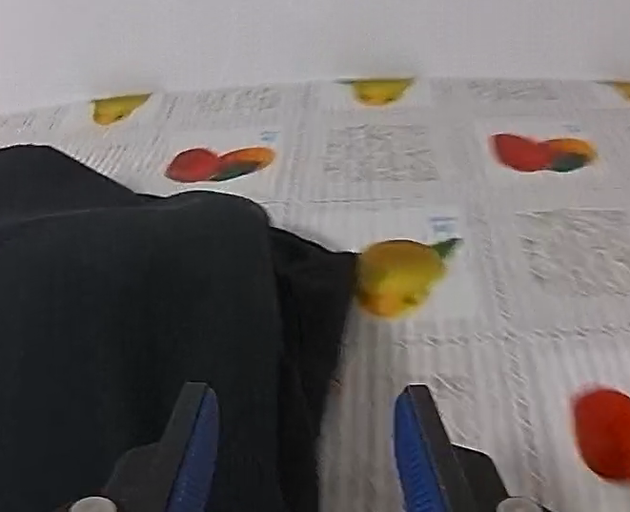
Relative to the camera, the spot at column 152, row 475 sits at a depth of 8 centimeters.
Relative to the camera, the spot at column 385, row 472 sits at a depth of 24 centimeters.
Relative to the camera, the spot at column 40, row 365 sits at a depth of 23 centimeters.
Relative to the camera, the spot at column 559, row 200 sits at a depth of 37 centimeters.
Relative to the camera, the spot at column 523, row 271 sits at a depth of 32 centimeters.
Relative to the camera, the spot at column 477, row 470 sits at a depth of 9 centimeters.
